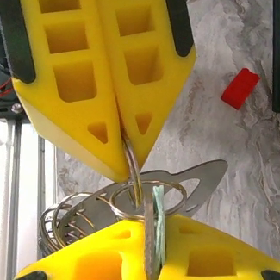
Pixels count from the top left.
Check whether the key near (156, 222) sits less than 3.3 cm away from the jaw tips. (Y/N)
Y
